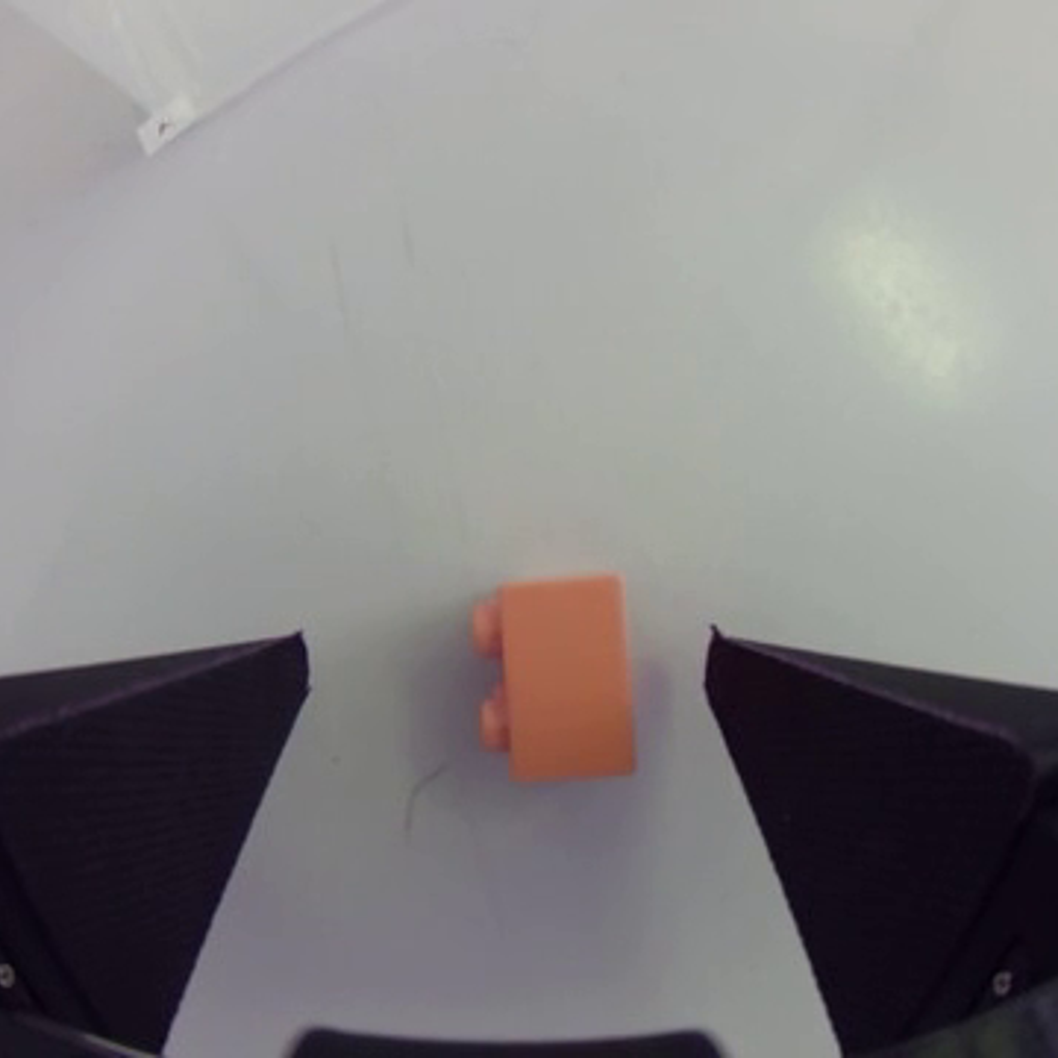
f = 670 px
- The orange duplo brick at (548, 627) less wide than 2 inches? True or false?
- true
